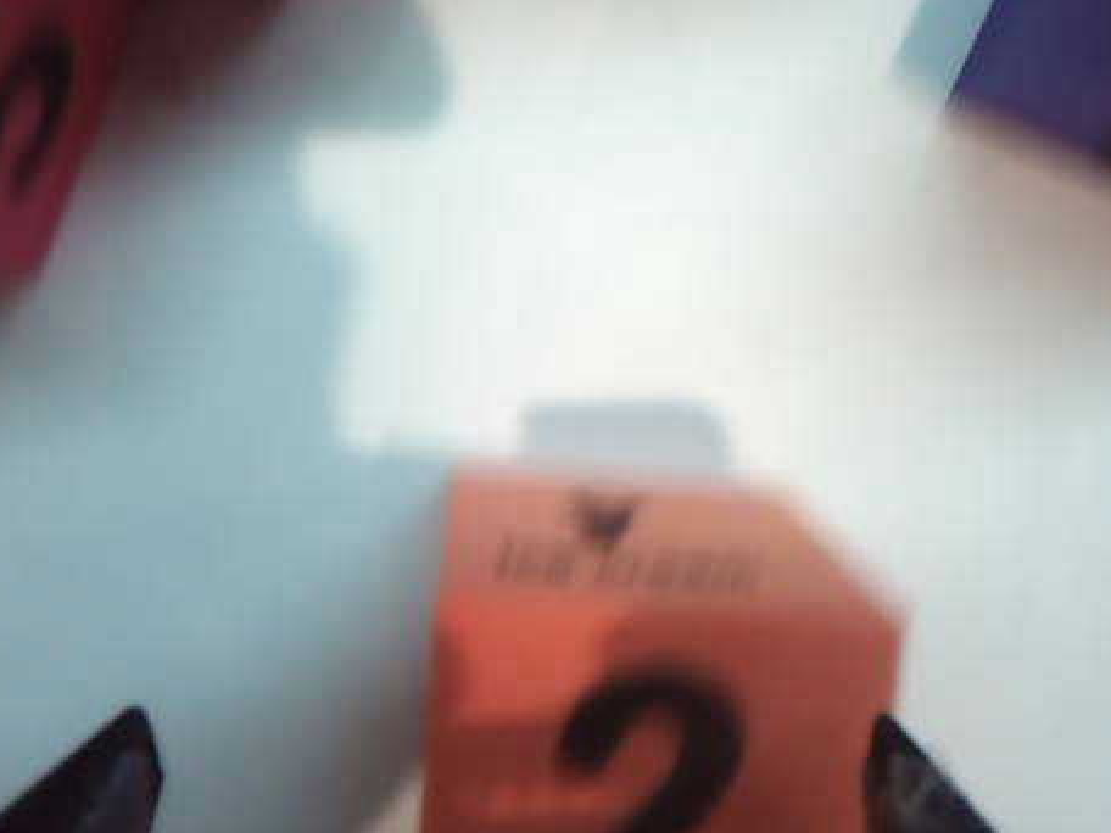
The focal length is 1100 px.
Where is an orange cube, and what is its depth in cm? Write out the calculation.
Position in the image: (661, 668)
Endpoints: (435, 681), (880, 712)
Span in the image = sqrt((880 - 435)**2 + (712 - 681)**2) = 446 px
True span ~ 4.7 cm
Distance = focal length * true span / span in the image = 1100 * 4.7 / 446 = 11.6 cm
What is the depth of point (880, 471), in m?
0.168
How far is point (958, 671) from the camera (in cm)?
17.4
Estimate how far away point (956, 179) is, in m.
0.164
